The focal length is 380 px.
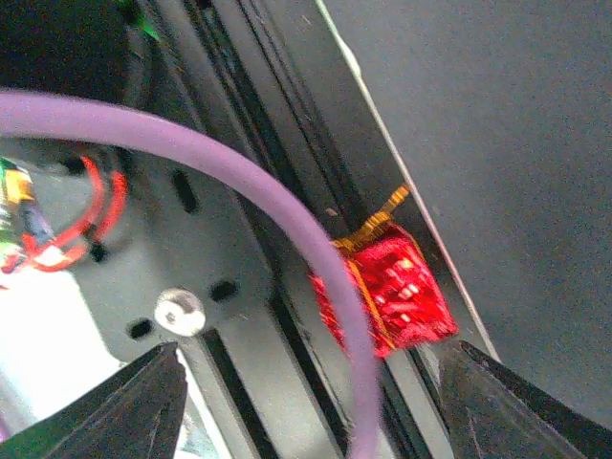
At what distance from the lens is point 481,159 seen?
11.6 cm

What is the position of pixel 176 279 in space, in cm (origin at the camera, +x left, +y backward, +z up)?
(4.3, -12.7, -1.7)

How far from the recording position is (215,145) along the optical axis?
0.264ft

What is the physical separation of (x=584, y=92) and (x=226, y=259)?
4.71 inches

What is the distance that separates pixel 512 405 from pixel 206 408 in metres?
0.109

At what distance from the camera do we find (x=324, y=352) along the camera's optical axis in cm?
12.9

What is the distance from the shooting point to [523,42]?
0.111 meters

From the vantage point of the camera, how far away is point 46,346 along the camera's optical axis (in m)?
0.150

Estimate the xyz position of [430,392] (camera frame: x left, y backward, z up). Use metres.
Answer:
(-0.047, -0.137, -0.060)

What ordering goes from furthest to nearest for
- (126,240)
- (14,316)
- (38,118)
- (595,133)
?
1. (14,316)
2. (126,240)
3. (595,133)
4. (38,118)

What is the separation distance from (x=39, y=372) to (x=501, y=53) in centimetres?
20.6

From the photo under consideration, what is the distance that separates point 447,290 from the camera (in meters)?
0.123

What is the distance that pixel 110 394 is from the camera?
2.57 inches

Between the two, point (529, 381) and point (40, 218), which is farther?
point (40, 218)

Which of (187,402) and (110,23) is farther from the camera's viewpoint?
(187,402)

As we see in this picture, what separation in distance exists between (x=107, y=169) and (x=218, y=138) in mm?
40

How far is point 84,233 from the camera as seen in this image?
0.433ft

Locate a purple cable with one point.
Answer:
(239, 163)
